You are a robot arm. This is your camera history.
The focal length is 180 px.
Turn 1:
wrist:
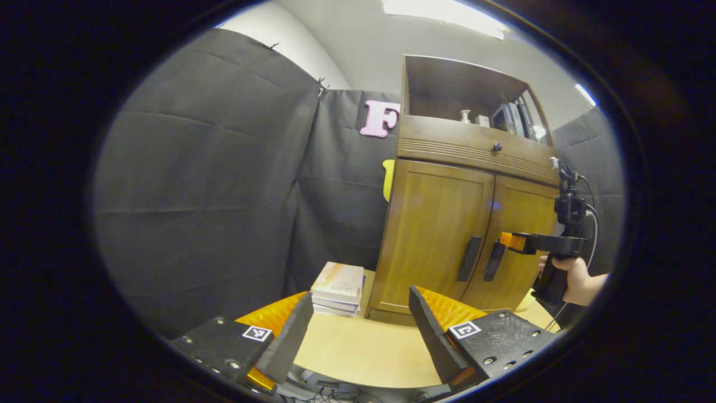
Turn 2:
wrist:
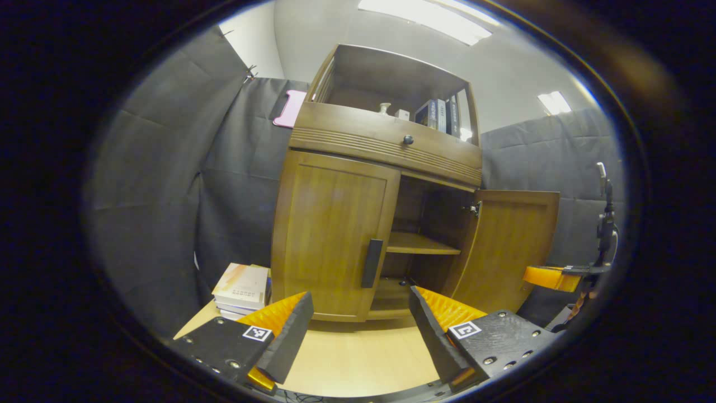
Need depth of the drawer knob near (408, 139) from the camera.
about 415 mm
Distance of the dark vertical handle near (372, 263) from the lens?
about 401 mm
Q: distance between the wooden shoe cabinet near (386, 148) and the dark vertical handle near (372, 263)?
about 324 mm
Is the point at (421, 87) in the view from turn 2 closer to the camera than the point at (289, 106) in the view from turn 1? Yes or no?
yes
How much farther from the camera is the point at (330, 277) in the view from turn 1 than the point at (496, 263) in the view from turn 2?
243 mm
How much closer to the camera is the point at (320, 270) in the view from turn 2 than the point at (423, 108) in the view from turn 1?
365 mm
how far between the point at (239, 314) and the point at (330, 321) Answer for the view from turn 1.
about 563 mm
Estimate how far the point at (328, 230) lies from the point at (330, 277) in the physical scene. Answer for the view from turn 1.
about 485 mm
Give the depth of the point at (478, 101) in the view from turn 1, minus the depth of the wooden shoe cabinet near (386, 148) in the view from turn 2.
209 mm
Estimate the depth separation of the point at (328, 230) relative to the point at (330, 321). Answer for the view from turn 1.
about 589 mm
